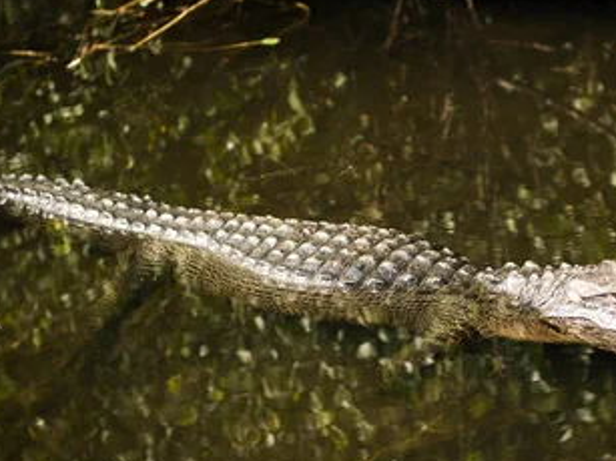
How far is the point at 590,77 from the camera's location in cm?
673

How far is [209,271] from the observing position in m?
5.04

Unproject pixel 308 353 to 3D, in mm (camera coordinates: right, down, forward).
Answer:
(0, 466, 4588)

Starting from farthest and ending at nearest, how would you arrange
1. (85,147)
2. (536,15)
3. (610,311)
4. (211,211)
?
(536,15)
(85,147)
(211,211)
(610,311)

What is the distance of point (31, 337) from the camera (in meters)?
4.79

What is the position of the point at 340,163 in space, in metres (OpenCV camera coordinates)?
(0.16, -0.33, 5.97)

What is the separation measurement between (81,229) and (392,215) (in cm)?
138

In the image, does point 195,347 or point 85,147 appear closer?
point 195,347

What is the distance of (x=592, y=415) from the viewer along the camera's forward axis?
4079 millimetres

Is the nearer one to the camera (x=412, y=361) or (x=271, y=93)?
(x=412, y=361)

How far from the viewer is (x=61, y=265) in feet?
17.5

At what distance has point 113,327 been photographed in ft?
16.0

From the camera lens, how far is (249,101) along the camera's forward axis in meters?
6.73

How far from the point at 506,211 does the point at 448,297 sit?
0.87 m

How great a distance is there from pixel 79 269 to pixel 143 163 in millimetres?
1014

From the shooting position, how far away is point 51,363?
15.2 feet

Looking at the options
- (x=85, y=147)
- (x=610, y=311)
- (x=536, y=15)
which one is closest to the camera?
(x=610, y=311)

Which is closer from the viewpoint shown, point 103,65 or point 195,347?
point 195,347

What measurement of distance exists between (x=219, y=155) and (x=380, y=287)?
1.71 meters

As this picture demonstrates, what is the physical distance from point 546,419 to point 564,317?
1.86 ft

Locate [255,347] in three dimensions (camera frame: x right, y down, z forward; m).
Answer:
(-0.20, 0.45, 4.65)

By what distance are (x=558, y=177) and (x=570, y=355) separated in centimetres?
136

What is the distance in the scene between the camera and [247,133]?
6.34 meters
